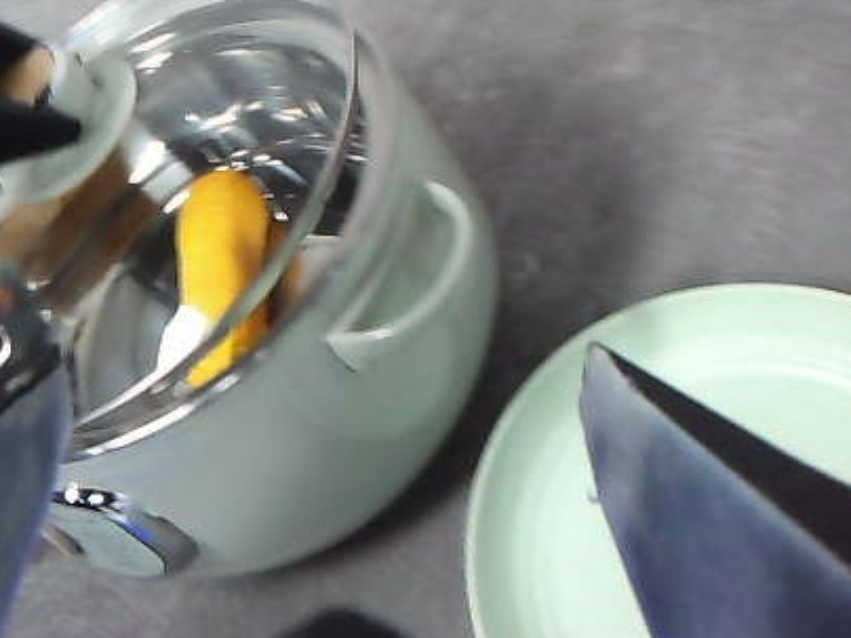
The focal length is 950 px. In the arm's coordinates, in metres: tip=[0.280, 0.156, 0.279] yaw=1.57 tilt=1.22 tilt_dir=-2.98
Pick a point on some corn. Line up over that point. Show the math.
Corn: at (222, 253)
Spot straight below the gripper: below the picture
Error right in the picture ≈ -0.128 m
Error up in the picture ≈ 0.220 m
Picture right, in the arm's axes = (cos(yaw), sin(yaw)) = (cos(1.57), sin(1.57)) = (0.001, 1.000)
Picture up, in the arm's axes = (-sin(yaw), cos(yaw)) = (-1.000, 0.001)
Move = error right × picture right + error up × picture up = -0.128 × (0.001, 1.000) + 0.220 × (-1.000, 0.001) = (-0.220, -0.128) m
New position = tip + move = (0.280, 0.156) + (-0.220, -0.128) = (0.060, 0.028) m
Length of the move = √((-0.220)² + (-0.128)²) = 0.255 m
Lined up before moving (within 0.02 m)? 0.255 ≥ 0.02, so no
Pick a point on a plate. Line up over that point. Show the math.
Plate: at (816, 382)
Spot straight below the gripper: below the picture
Error right in the picture ≈ 0.097 m
Error up in the picture ≈ 0.130 m
Picture right, in the arm's axes = (cos(yaw), sin(yaw)) = (cos(1.57), sin(1.57)) = (0.001, 1.000)
Picture up, in the arm's axes = (-sin(yaw), cos(yaw)) = (-1.000, 0.001)
Move = error right × picture right + error up × picture up = 0.097 × (0.001, 1.000) + 0.130 × (-1.000, 0.001) = (-0.130, 0.097) m
New position = tip + move = (0.280, 0.156) + (-0.130, 0.097) = (0.150, 0.253) m
Length of the move = √((-0.130)² + 0.097²) = 0.162 m
Lined up before moving (within 0.02 m)? 0.162 ≥ 0.02, so no
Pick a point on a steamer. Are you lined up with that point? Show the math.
Steamer: at (373, 380)
Spot straight below the gripper: below the picture
Error right in the picture ≈ -0.053 m
Error up in the picture ≈ 0.126 m
Picture right, in the arm's axes = (cos(yaw), sin(yaw)) = (cos(1.57), sin(1.57)) = (0.001, 1.000)
Picture up, in the arm's axes = (-sin(yaw), cos(yaw)) = (-1.000, 0.001)
Move = error right × picture right + error up × picture up = -0.053 × (0.001, 1.000) + 0.126 × (-1.000, 0.001) = (-0.126, -0.053) m
New position = tip + move = (0.280, 0.156) + (-0.126, -0.053) = (0.154, 0.103) m
Length of the move = √((-0.126)² + (-0.053)²) = 0.137 m
Lined up (within 0.02 m)? 0.137 ≥ 0.02, so no
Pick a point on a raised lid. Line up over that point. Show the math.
Raised lid: at (270, 85)
Spot straight below the gripper: below the picture
Error right in the picture ≈ -0.097 m
Error up in the picture ≈ 0.306 m
Picture right, in the arm's axes = (cos(yaw), sin(yaw)) = (cos(1.57), sin(1.57)) = (0.001, 1.000)
Picture up, in the arm's axes = (-sin(yaw), cos(yaw)) = (-1.000, 0.001)
Move = error right × picture right + error up × picture up = -0.097 × (0.001, 1.000) + 0.306 × (-1.000, 0.001) = (-0.306, -0.097) m
New position = tip + move = (0.280, 0.156) + (-0.306, -0.097) = (-0.026, 0.059) m
Length of the move = √((-0.306)² + (-0.097)²) = 0.321 m
Lined up before moving (within 0.02 m)? 0.321 ≥ 0.02, so no
